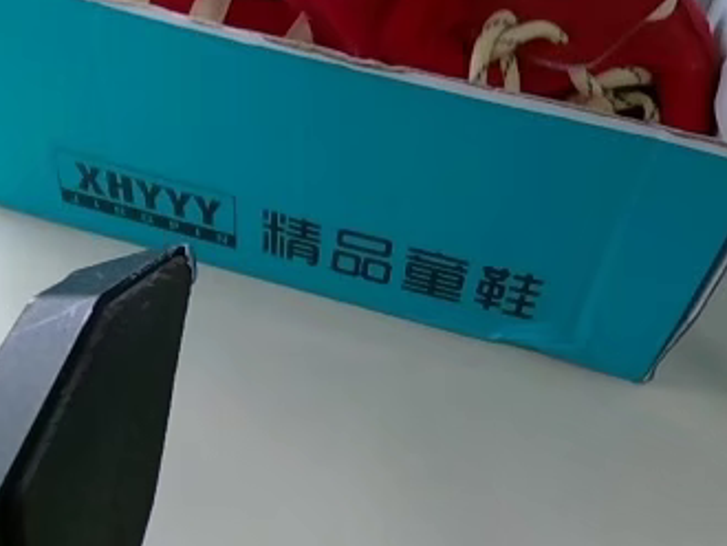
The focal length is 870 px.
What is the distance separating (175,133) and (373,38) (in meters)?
0.057

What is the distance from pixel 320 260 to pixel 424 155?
0.047 metres

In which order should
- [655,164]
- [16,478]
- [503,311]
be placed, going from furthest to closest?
[503,311]
[655,164]
[16,478]

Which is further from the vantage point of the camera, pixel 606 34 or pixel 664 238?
pixel 606 34

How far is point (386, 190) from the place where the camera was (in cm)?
20.2

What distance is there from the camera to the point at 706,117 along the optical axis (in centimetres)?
24.3

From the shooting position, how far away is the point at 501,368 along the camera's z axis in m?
0.224

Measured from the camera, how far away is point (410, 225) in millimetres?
208

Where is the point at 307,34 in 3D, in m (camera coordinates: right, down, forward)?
(-0.015, -0.063, 0.226)

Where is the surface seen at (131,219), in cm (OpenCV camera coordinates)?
(-6.1, -1.4, 23.4)

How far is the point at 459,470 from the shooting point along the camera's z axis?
0.204 metres

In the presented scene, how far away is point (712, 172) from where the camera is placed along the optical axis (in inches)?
6.84

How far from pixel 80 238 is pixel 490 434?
0.122m

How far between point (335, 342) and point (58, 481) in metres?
0.158

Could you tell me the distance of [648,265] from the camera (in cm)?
19.6

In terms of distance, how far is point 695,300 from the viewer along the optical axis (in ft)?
0.652

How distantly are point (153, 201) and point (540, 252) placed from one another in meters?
0.099

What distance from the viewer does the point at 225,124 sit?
0.201 metres

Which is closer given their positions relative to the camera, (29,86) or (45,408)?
(45,408)

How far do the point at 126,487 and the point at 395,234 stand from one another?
0.137 metres

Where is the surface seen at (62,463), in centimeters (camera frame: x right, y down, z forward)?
(-2.3, 1.4, 6.8)

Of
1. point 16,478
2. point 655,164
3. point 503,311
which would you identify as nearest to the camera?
point 16,478
